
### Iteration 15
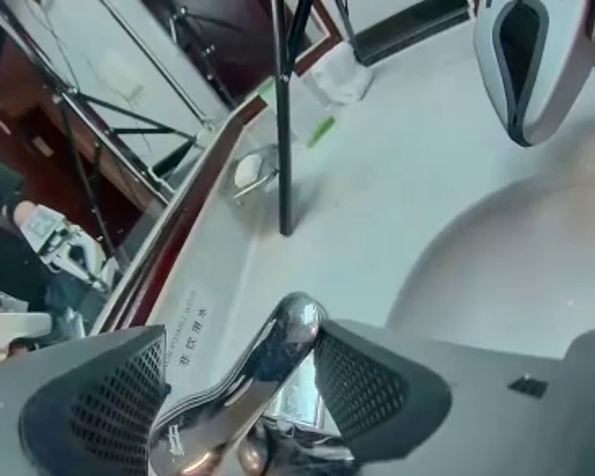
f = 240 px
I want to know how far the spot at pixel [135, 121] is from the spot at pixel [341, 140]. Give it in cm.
54.0
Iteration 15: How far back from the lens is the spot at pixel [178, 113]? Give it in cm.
65.6

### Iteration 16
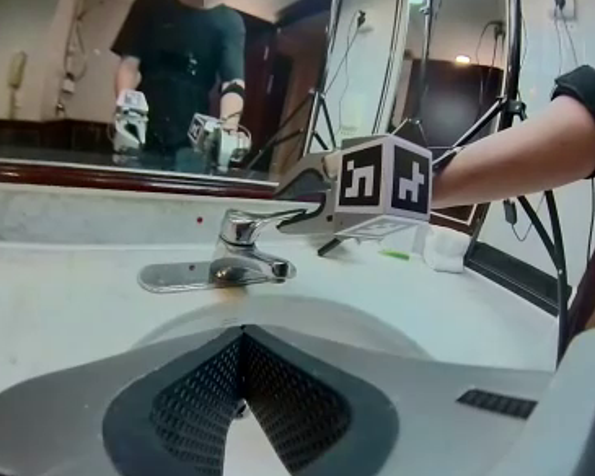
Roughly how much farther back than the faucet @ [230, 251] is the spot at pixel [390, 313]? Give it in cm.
9.3
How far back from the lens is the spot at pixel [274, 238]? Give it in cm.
53.8
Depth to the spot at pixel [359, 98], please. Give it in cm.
97.5
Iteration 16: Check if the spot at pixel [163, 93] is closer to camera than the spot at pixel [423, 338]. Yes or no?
no
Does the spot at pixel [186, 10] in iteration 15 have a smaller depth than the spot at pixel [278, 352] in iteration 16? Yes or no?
no

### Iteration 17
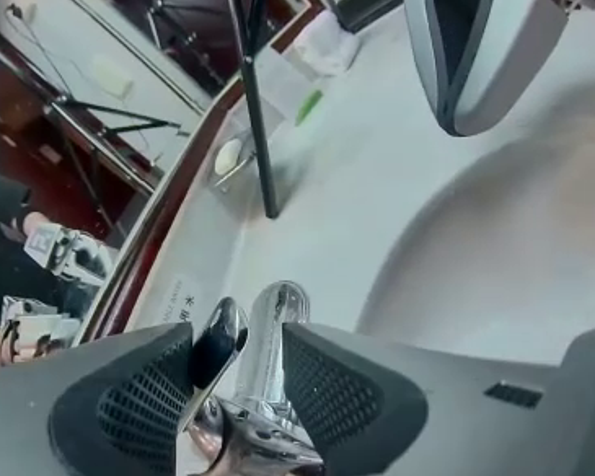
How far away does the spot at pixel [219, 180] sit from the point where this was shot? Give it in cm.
29.0
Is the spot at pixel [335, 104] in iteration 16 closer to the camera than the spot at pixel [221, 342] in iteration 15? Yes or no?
no

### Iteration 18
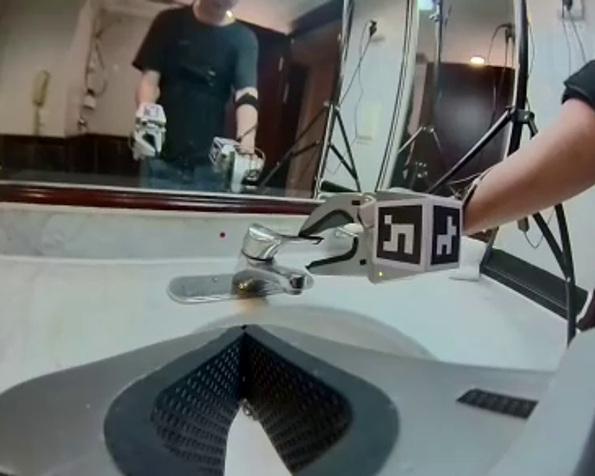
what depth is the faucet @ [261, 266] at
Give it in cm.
36.2
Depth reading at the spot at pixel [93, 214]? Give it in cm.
30.4
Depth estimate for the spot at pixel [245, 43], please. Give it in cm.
84.9
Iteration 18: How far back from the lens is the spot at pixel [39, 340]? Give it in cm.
17.9
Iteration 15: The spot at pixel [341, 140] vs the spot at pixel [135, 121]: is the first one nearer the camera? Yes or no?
yes
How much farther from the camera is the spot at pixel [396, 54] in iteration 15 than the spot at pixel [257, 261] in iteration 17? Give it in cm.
24.3
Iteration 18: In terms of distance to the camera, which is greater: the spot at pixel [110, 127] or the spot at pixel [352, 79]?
spot at pixel [110, 127]
